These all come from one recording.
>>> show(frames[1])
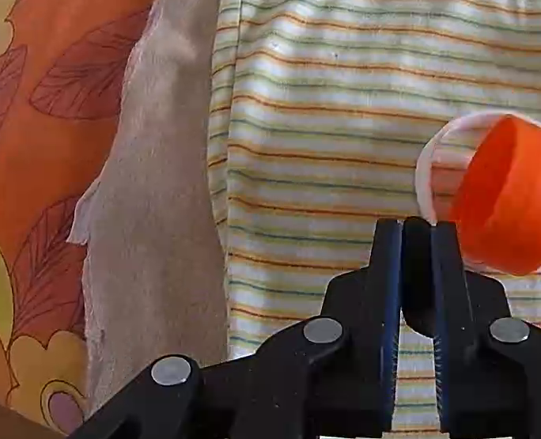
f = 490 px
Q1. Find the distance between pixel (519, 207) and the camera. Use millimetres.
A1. 127

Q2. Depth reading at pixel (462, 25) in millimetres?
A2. 168

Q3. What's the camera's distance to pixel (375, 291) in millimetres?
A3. 93

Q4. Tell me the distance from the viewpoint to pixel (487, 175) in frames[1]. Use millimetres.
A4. 136

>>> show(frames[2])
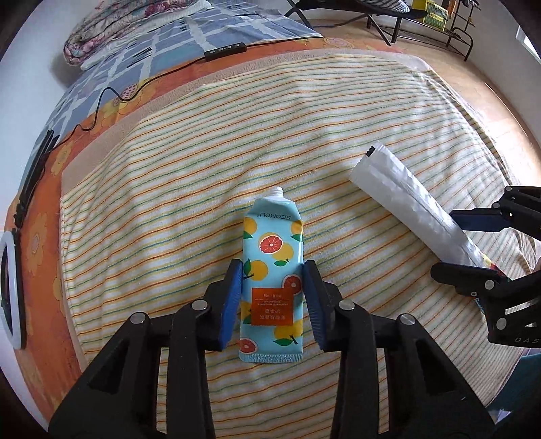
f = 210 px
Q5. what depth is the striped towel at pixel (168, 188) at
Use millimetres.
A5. 144

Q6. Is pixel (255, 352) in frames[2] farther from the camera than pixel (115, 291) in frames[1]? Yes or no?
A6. no

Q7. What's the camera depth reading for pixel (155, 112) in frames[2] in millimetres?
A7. 173

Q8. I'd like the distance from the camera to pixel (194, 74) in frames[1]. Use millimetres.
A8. 180

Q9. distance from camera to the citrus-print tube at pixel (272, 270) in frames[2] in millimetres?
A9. 112

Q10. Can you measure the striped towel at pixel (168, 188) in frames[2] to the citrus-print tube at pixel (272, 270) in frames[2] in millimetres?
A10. 98

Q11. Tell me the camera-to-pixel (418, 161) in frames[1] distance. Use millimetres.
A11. 159

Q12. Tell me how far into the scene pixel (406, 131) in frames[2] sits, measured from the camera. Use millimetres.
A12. 162

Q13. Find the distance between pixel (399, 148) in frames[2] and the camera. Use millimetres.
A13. 154

